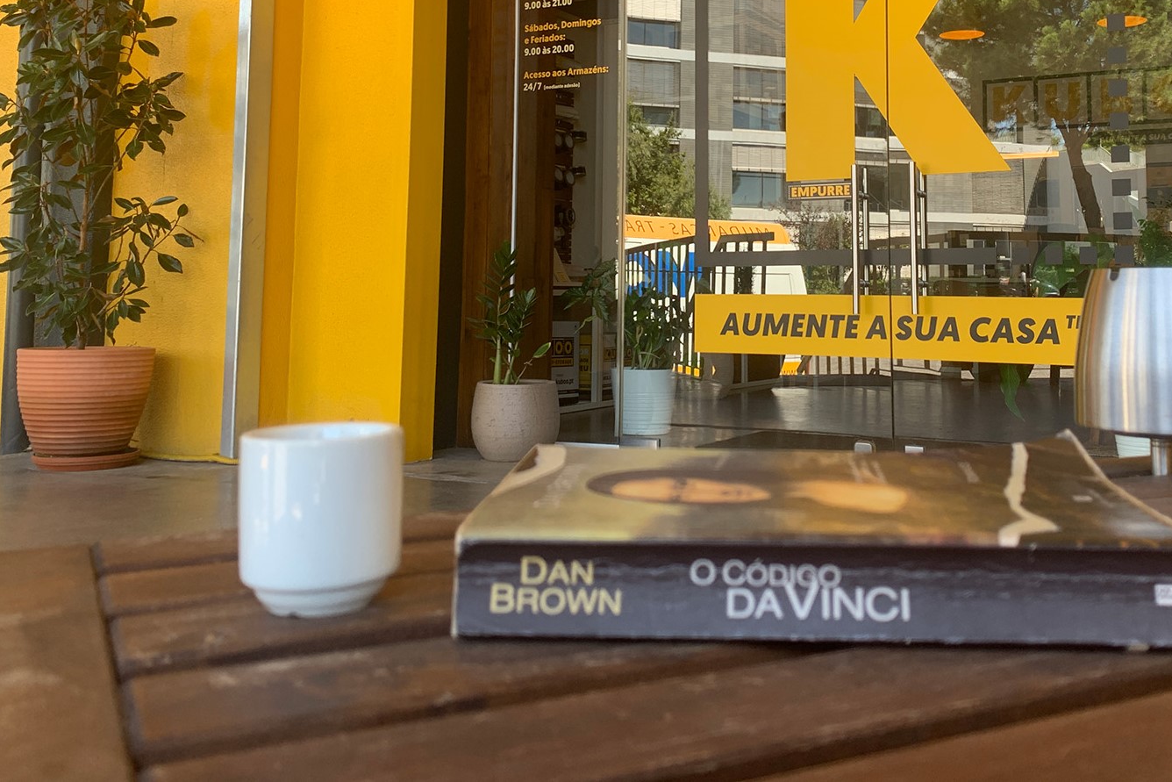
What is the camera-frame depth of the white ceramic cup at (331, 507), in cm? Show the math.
Edges: (320, 422), (320, 617)
Real size across the view ≈ 12.0 cm
Size in pixels = 617 - 422 = 195 px
Focal length ≈ 1010 px
Depth = focal length * real size / size in pixels = 1010 * 12.0 / 195 = 62.2 cm
